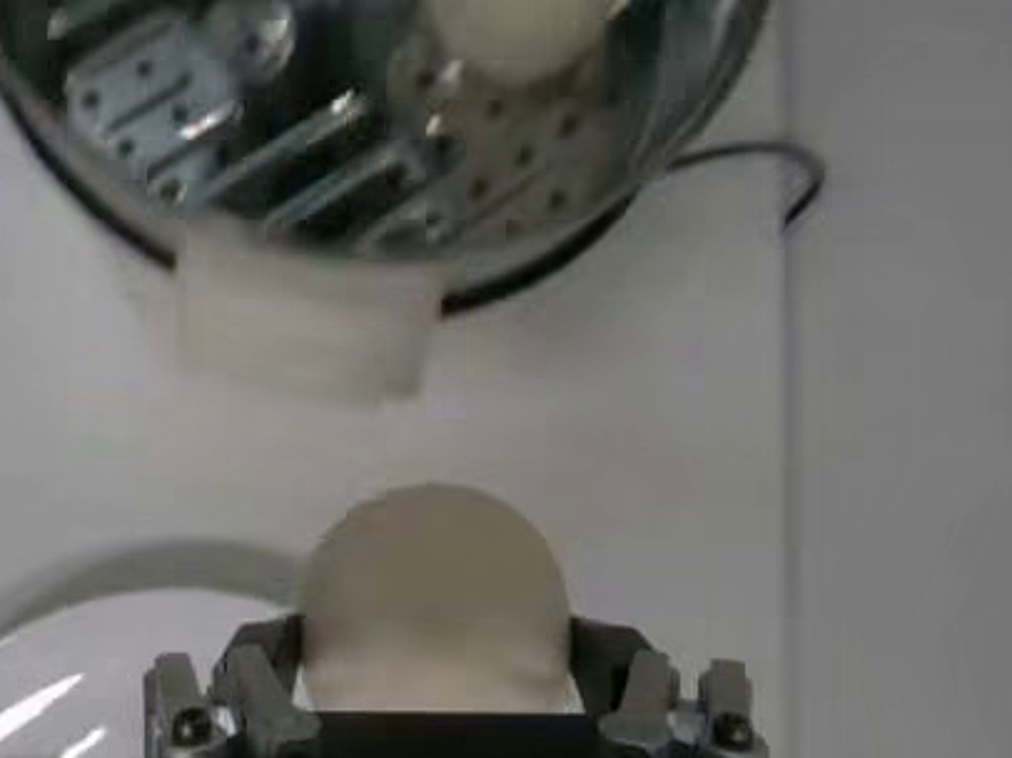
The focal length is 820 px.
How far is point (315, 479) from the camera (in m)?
0.453
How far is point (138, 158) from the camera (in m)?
0.314
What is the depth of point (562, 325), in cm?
48.7
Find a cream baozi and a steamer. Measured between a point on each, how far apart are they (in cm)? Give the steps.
Cream baozi: at (434, 584), depth: about 22.3 cm
Steamer: at (340, 83), depth: about 33.2 cm
Gap across the image: about 18.8 cm
Depth gap = 33.2 - 22.3 = 10.9 cm
Distance = sqrt(gap across the image^2 + depth gap^2) = sqrt(18.8^2 + 10.9^2) = 21.7 cm
